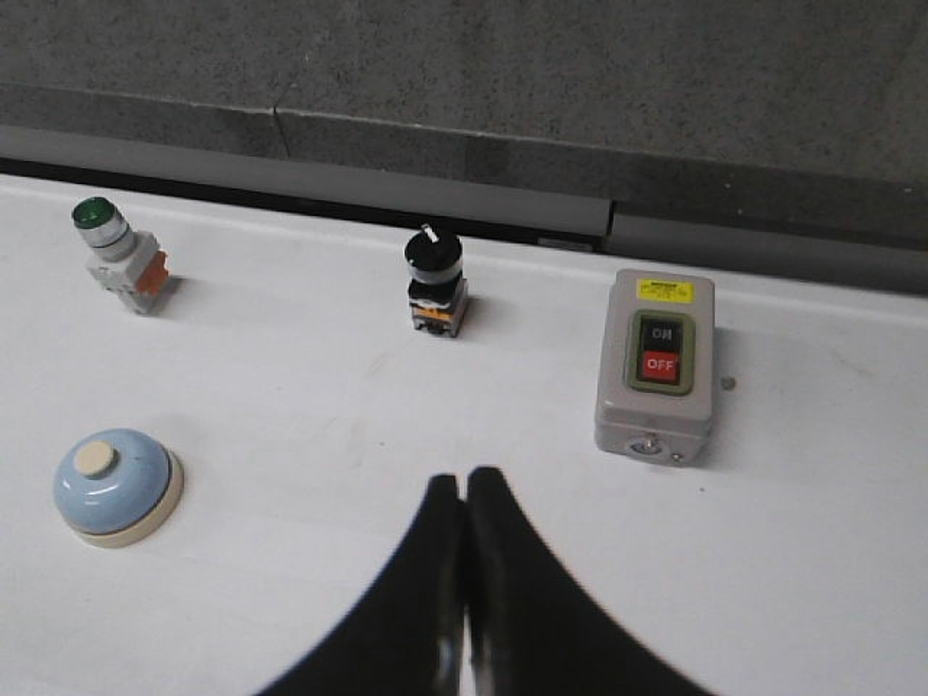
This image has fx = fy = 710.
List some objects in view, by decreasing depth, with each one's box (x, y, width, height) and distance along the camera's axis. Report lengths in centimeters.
black rotary switch: [405, 225, 62, 111], 43.5 cm
green push button: [71, 197, 45, 32], 43.3 cm
gray switch box: [594, 270, 121, 194], 37.2 cm
blue round button: [54, 429, 117, 106], 37.2 cm

